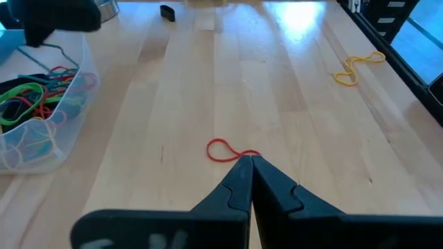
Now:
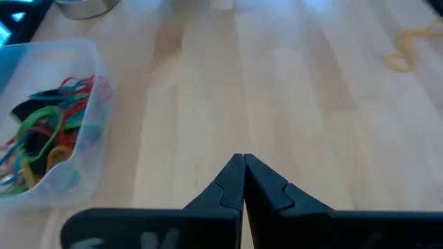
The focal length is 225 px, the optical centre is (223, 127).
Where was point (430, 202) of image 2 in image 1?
[361, 183]
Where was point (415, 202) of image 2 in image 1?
[349, 183]
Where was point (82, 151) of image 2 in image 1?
[58, 121]
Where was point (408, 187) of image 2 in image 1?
[344, 171]
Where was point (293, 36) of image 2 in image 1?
[261, 53]
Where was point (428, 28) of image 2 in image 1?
[369, 57]
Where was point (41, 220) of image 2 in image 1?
[4, 184]
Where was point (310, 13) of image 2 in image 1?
[278, 38]
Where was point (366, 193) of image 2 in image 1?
[309, 174]
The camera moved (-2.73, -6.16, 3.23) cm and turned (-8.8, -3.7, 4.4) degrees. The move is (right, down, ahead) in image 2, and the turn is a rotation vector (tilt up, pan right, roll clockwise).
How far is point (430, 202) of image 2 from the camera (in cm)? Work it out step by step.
Match in image 1: (361, 183)
Lens distortion: small
With the camera's turn undone = (361, 183) rotated by (8.8, 3.7, -4.4) degrees = (381, 138)
Disparity in y = 138 - 202 = -64 px
Pixels from centre = 138 - 127 = 11 px
Depth = (focal length * move down - pixels from centre * move ahead) / disparity = (225 * (-6.16) - 11 * 3.23) / (-64) = (-1386 - 35.53) / (-64) = -1421.53 / (-64) = 22.2 cm
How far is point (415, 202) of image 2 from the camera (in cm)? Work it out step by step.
Match in image 1: (349, 183)
Lens distortion: small
With the camera's turn undone = (349, 183) rotated by (8.8, 3.7, -4.4) degrees = (368, 138)
Disparity in y = 138 - 202 = -64 px
Pixels from centre = 138 - 127 = 11 px
Depth = (focal length * move down - pixels from centre * move ahead) / disparity = (225 * (-6.16) - 11 * 3.23) / (-64) = (-1386 - 35.53) / (-64) = -1421.53 / (-64) = 22.2 cm
